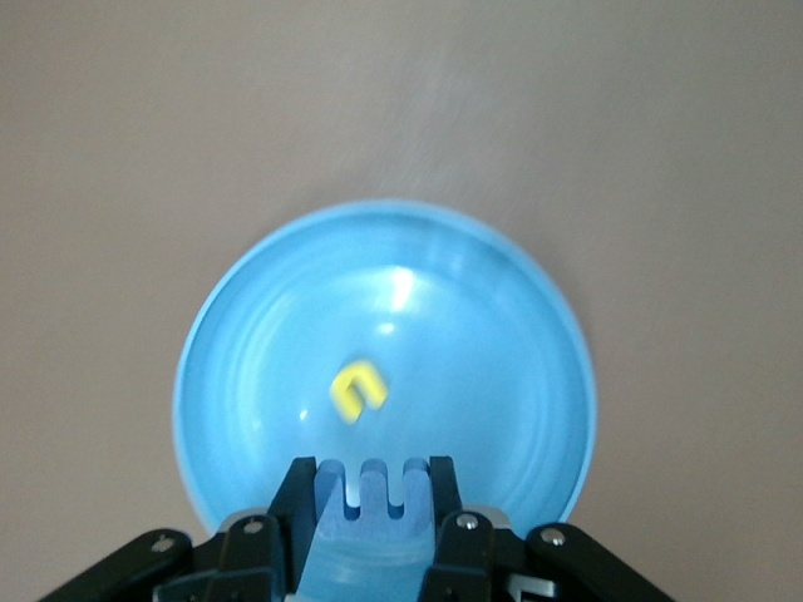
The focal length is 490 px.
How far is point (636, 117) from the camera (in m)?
0.244
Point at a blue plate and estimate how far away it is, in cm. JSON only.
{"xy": [405, 287], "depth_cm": 24.4}
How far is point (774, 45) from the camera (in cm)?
24.1
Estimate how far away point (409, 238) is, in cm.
23.5
